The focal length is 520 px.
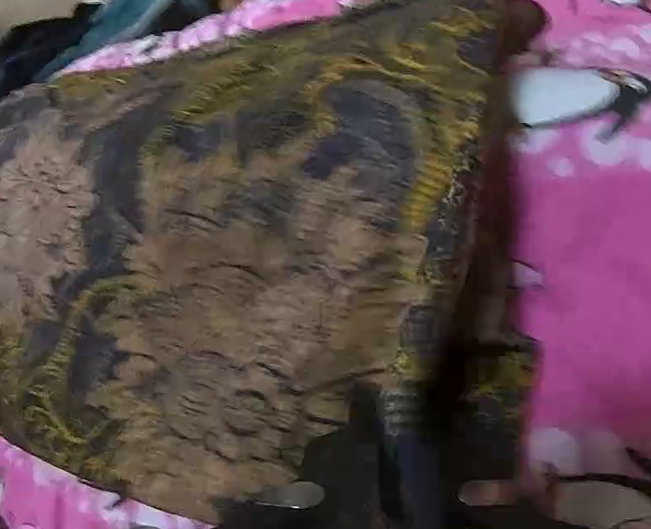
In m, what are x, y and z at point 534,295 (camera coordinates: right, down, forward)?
(0.059, 0.009, 0.137)

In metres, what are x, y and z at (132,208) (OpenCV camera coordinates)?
(-0.080, -0.023, 0.202)

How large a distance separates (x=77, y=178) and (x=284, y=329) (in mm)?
150

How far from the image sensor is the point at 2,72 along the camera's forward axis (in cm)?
57.4

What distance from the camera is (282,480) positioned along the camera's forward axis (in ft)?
0.45

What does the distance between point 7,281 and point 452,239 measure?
0.832ft

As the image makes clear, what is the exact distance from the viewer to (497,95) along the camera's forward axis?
0.14 metres

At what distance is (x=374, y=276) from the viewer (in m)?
0.14

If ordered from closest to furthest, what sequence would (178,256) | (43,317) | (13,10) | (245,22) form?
(178,256) → (43,317) → (245,22) → (13,10)

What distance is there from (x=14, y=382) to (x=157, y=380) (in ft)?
0.38

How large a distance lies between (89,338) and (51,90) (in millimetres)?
229

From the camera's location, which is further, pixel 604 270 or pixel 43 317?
pixel 43 317

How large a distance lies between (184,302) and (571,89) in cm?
14.6

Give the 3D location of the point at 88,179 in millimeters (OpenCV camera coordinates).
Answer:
(-114, -40, 226)

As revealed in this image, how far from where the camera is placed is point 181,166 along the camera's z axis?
0.622ft

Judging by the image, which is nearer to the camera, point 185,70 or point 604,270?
point 604,270

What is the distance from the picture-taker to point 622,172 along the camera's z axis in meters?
0.12

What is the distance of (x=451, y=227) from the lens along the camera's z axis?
122mm

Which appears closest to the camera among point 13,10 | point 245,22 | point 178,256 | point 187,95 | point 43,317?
point 178,256

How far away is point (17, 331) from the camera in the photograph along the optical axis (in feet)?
0.79

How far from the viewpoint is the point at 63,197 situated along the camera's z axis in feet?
0.78

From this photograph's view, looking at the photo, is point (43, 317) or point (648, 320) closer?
point (648, 320)

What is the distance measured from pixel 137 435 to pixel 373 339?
105 millimetres
